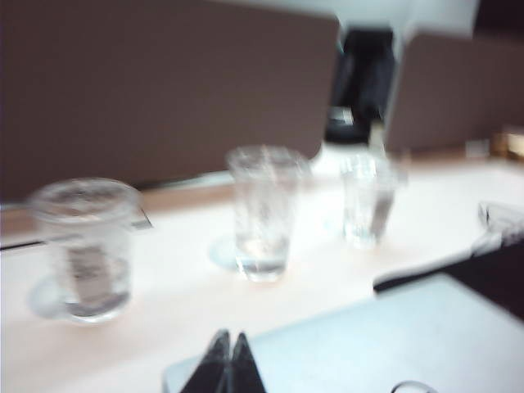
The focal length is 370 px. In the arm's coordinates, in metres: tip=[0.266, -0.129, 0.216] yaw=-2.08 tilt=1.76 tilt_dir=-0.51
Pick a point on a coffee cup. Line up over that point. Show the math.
Coffee cup: pixel (264, 211)
Going straight down, the gripper lands: below the image
Offset right in the image: about 0.003 m
Offset up in the image: about 0.323 m
Image right, in the arm's axes = (cos(yaw), sin(yaw)) = (cos(-2.08), sin(-2.08)) = (-0.487, -0.873)
Image up, in the arm's axes = (-sin(yaw), cos(yaw)) = (0.873, -0.487)
Move = offset right * image right + offset up * image up = 0.003 * (-0.487, -0.873) + 0.323 * (0.873, -0.487) = (0.281, -0.160) m
Target = tip + move = (0.266, -0.129) + (0.281, -0.160) = (0.547, -0.289) m
Length of the move = sqrt(0.281^2 + (-0.160)^2) = 0.323 m
Lined up already (within 0.02 m)? 0.323 >= 0.02, so no
